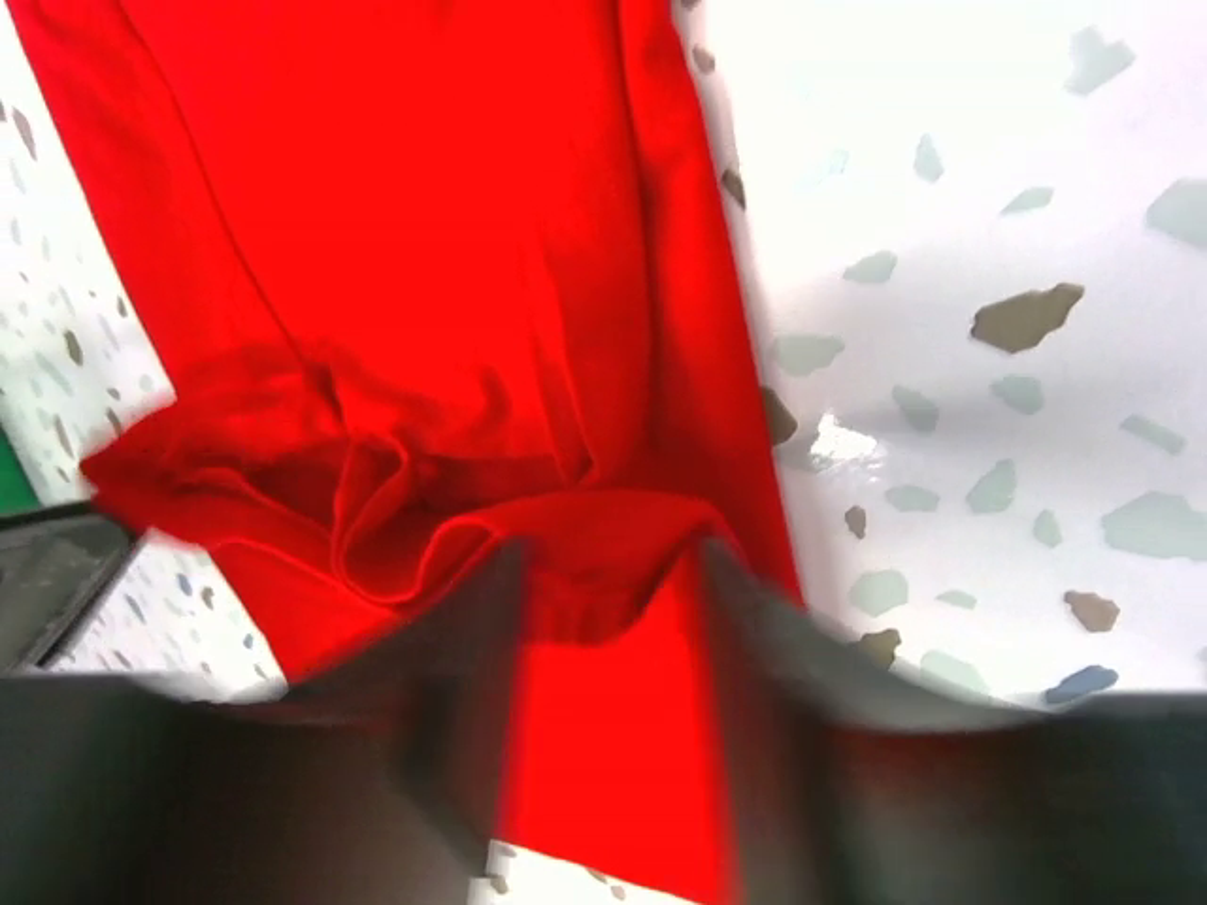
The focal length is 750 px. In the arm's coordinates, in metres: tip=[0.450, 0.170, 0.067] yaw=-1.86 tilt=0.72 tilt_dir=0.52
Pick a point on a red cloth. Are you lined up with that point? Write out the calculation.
Red cloth: pixel (417, 236)
Spot straight below the gripper: (636, 533)
Gap right in the image ≈ -0.089 m
Gap up in the image ≈ 0.053 m
Image right, in the arm's axes = (cos(yaw), sin(yaw)) = (cos(-1.86), sin(-1.86)) = (-0.285, -0.958)
Image up, in the arm's axes = (-sin(yaw), cos(yaw)) = (0.958, -0.285)
Move = gap right · image right + gap up · image up = -0.089 · (-0.285, -0.958) + 0.053 · (0.958, -0.285) = (0.076, 0.070) m
New position = tip + move = (0.450, 0.170) + (0.076, 0.070) = (0.526, 0.240) m
Length of the move = √(0.076² + 0.070²) = 0.103 m
Lined up (within 0.02 m)? 0.103 ≥ 0.02, so no
